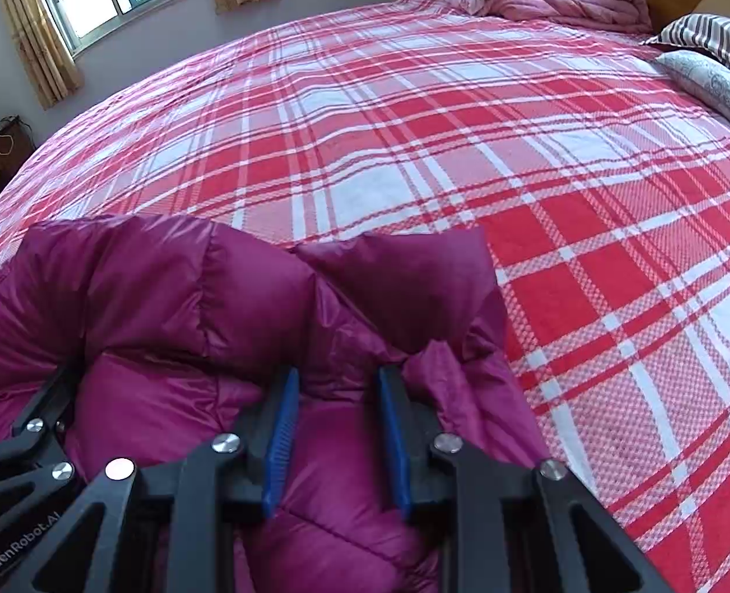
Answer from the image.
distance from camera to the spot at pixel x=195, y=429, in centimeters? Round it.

Roughly 9 centimetres.

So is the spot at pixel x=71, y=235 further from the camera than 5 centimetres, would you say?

Yes.

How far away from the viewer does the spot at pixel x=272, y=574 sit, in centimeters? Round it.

Roughly 7 centimetres.

